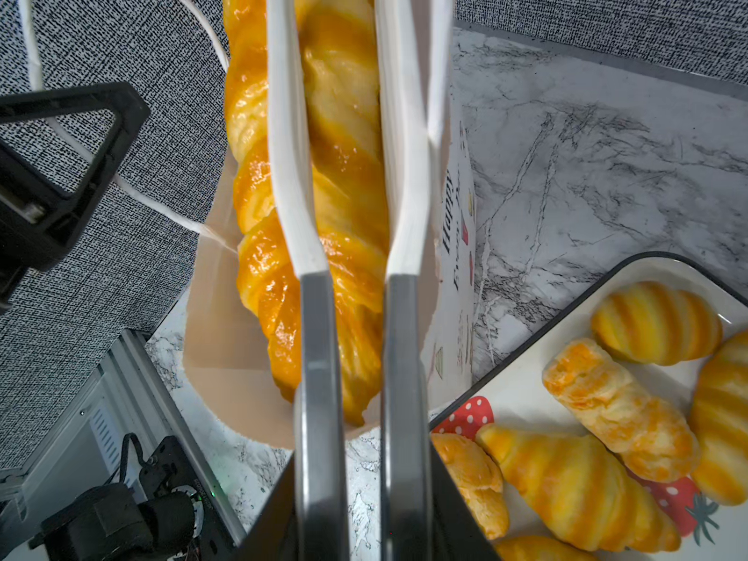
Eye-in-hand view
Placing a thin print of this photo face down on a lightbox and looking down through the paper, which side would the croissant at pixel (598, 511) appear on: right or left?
left
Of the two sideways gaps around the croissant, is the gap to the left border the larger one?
yes
